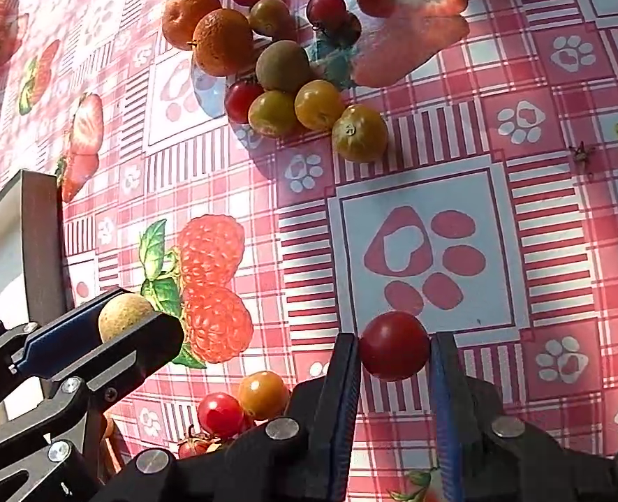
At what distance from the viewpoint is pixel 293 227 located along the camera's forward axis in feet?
0.623

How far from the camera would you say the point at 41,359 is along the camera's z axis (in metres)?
0.143

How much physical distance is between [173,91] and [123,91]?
0.060m

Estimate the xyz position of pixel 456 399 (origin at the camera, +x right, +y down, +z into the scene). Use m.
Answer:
(0.030, 0.032, 0.083)

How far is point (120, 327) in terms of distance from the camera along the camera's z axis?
0.152 m

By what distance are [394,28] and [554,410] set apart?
0.176 metres

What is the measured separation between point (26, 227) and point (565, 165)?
329 millimetres

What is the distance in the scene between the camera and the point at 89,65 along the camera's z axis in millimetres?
301

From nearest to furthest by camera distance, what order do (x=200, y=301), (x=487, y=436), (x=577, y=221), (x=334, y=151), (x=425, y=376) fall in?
(x=487, y=436), (x=577, y=221), (x=425, y=376), (x=334, y=151), (x=200, y=301)

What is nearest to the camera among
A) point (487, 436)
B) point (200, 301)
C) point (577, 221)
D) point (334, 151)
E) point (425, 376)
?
point (487, 436)

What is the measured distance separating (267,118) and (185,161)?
6.9 cm

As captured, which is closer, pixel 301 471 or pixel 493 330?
pixel 301 471

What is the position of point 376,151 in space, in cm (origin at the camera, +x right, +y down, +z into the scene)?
(2.6, -3.9, 16.1)

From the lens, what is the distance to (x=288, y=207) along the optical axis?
19.2 cm

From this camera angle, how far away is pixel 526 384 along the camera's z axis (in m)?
0.138

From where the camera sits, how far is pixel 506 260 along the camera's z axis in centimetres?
14.5

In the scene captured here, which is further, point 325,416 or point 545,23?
point 545,23

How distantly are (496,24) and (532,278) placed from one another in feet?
0.357

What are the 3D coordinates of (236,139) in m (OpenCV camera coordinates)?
(-0.038, -0.056, 0.212)

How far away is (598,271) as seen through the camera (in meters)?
0.128

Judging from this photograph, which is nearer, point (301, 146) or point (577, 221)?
point (577, 221)

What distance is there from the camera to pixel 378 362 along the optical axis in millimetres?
114

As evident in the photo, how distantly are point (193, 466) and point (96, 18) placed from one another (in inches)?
15.15
